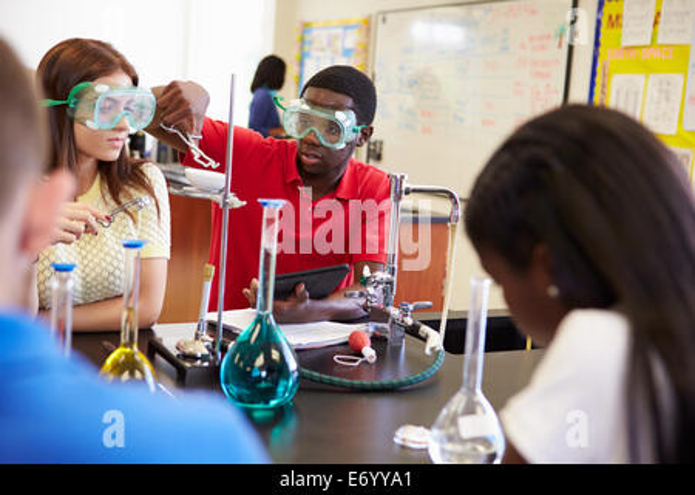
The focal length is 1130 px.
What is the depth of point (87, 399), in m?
1.018
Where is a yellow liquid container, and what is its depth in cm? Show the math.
Location: (128, 330)
Edges: (128, 381), (132, 240)
Span in pixels = √((132 - 128)² + (381 - 240)²) = 141 px
True span ≈ 18.1 cm
Distance = focal length × true span / span in pixels = 1130 × 18.1 / 141 = 145.1 cm
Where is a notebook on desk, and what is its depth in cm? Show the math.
Location: (291, 330)
Edges: (207, 319), (365, 328)
Span in pixels = √((365 - 207)² + (328 - 319)²) = 158 px
True span ≈ 26.6 cm
Distance = focal length × true span / span in pixels = 1130 × 26.6 / 158 = 190.2 cm
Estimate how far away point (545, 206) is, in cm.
127.3
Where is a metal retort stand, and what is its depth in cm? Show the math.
Location: (224, 204)
Edges: (184, 384), (233, 75)
Span in pixels = √((233 - 184)² + (384 - 75)²) = 313 px
True span ≈ 47.8 cm
Distance = focal length × true span / span in pixels = 1130 × 47.8 / 313 = 172.6 cm
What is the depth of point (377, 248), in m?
2.367
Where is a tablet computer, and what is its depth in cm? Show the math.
Location: (311, 282)
Edges: (275, 288), (349, 271)
Span in pixels = √((349 - 275)² + (288 - 271)²) = 76 px
True span ≈ 12.4 cm
Distance = focal length × true span / span in pixels = 1130 × 12.4 / 76 = 184.4 cm
